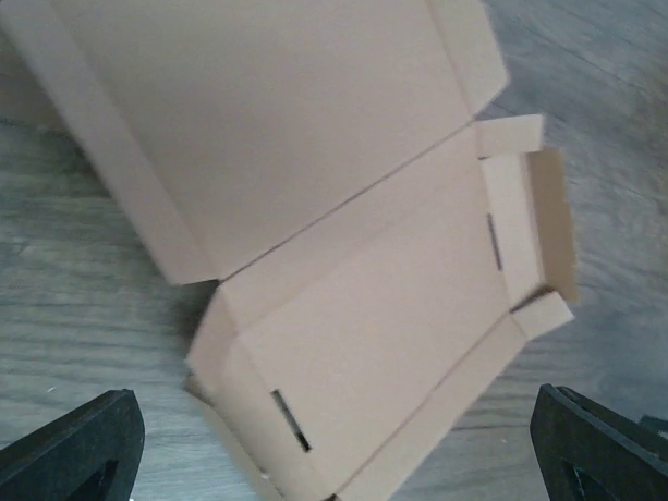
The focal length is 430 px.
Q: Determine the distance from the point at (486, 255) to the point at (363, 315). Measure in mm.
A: 120
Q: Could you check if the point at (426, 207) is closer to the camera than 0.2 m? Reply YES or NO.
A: NO
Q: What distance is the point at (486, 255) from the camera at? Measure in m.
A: 0.319
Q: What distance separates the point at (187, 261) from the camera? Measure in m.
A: 0.183
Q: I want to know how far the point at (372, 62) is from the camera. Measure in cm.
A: 23.3
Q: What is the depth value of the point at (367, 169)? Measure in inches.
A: 9.2
